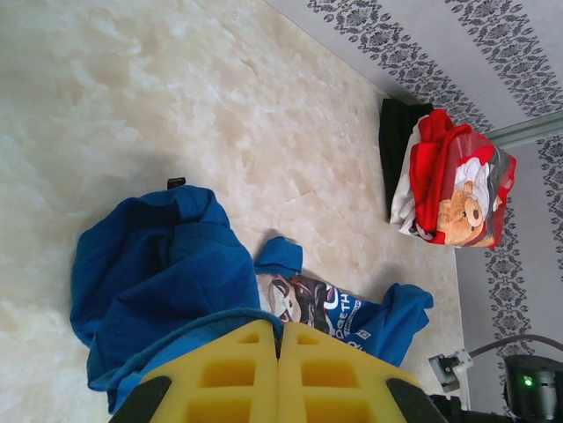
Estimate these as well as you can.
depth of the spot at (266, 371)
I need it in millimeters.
66 mm
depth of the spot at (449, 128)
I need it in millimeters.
545 mm
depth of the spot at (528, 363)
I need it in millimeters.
402 mm
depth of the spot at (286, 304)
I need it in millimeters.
394 mm
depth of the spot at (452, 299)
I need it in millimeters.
721 mm
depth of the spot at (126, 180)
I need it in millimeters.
304 mm
